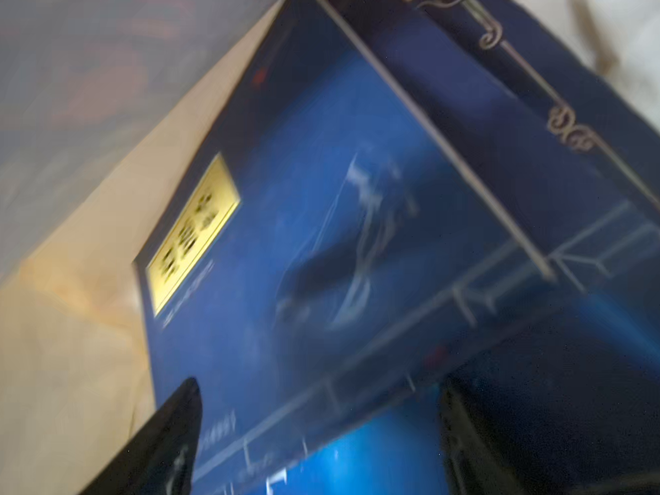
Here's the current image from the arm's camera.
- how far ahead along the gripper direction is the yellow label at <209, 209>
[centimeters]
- 8.5 centimeters
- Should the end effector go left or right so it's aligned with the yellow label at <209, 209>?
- left
